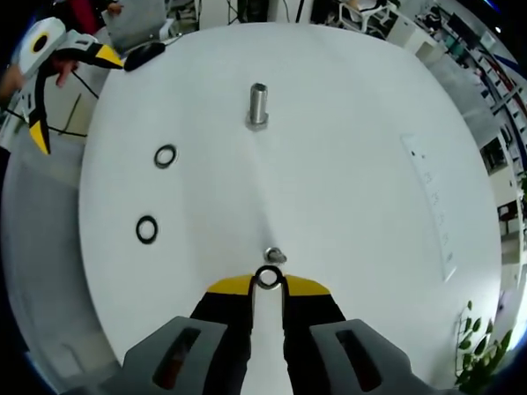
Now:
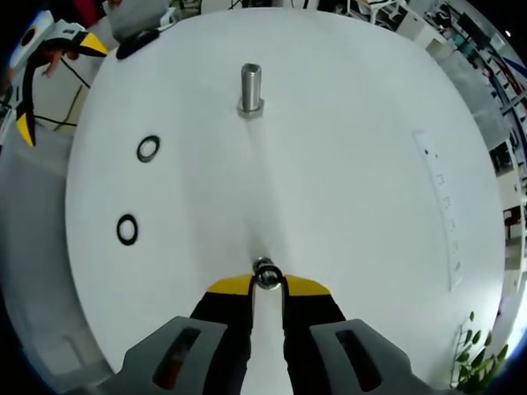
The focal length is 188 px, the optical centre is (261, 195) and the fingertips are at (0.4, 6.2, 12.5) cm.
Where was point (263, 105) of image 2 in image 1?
[267, 118]
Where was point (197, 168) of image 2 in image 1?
[212, 174]
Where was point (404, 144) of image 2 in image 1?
[394, 147]
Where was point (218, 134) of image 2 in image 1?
[229, 144]
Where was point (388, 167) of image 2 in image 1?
[378, 168]
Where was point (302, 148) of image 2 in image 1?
[302, 155]
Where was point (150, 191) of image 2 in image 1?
[168, 194]
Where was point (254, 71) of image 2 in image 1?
[261, 90]
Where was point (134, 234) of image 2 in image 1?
[154, 234]
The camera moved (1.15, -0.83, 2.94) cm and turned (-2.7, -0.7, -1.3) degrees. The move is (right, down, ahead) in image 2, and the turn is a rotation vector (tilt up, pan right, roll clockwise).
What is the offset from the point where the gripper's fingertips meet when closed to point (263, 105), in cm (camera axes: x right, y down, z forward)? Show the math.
In image 1: (267, 118)
Lens distortion: small
Corrected for the turn = (267, 118) rotated by (2.7, 0.7, 1.3) degrees = (271, 108)
Parallax in x = 271 − 263 = 8 px, too small to triangulate
Estimated depth ≈ 19.3 cm
Right of the camera ≈ 0.1 cm
Down from the camera ≈ -10.1 cm
From the fingertips = (right, down, depth) − fingertips = (0.1, -10.1, 19.3) − (0.4, 6.2, 12.5) = (-0.3, -16.3, 6.8) cm
Between the fingers? no
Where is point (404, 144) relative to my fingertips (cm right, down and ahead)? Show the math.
In image 1: (394, 147)
Lens distortion: too large to triangulate
Estimated depth ≈ 21.2 cm
Right of the camera ≈ 21.3 cm
Down from the camera ≈ -7.7 cm
From the fingertips = (right, down, depth) − fingertips = (21.3, -7.7, 21.2) − (0.4, 6.2, 12.5) = (20.9, -13.9, 8.7) cm
Between the fingers? no
